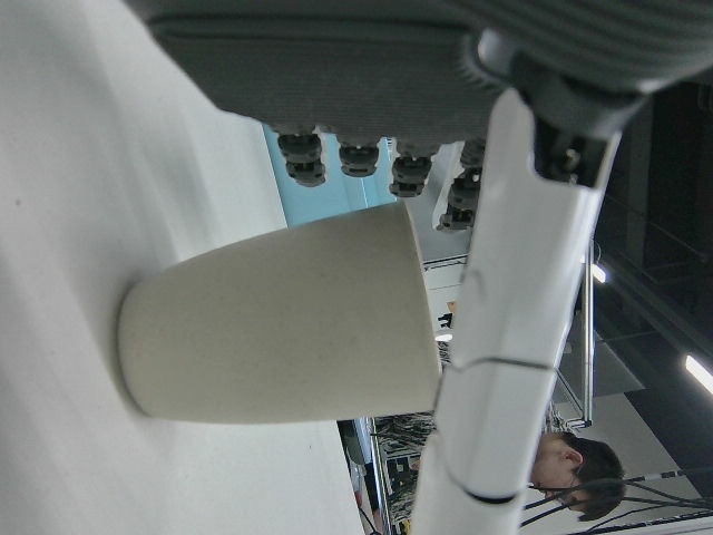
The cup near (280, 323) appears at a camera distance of 159mm.
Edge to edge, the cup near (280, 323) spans 64mm.
